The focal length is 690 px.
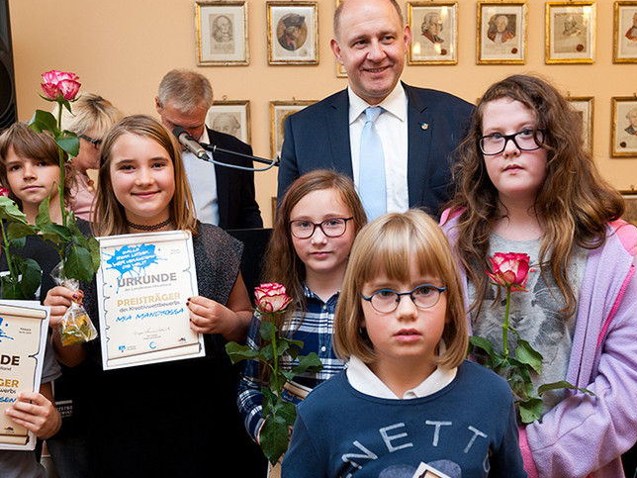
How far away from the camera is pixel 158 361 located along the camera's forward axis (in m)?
1.64

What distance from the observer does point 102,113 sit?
8.93ft

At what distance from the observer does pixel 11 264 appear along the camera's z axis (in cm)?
159

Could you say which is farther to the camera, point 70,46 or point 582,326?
point 70,46

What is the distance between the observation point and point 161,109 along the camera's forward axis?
137 inches

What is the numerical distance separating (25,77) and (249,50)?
1.41 metres

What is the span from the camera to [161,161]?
1.79 m

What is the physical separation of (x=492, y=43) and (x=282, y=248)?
327 cm

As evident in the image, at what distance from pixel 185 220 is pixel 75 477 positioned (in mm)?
1024

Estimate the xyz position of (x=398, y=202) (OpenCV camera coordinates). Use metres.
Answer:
(0.25, -0.12, 2.22)

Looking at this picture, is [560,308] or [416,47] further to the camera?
[416,47]

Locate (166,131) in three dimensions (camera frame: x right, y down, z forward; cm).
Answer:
(-41, -29, 185)

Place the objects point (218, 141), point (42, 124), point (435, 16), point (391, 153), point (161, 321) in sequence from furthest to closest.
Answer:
1. point (435, 16)
2. point (218, 141)
3. point (391, 153)
4. point (161, 321)
5. point (42, 124)

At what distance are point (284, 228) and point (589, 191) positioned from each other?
2.48 ft

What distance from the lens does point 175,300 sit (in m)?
1.68

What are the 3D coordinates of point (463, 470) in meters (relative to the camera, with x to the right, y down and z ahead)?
(0.25, 0.39, 1.17)

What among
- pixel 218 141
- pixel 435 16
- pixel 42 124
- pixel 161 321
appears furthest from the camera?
pixel 435 16

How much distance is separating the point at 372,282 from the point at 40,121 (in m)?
0.75

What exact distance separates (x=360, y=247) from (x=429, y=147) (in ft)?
3.28

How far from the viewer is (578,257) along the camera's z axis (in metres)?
1.53

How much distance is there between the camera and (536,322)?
1.53 m

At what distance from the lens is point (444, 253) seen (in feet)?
4.16

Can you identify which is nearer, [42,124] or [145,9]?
[42,124]
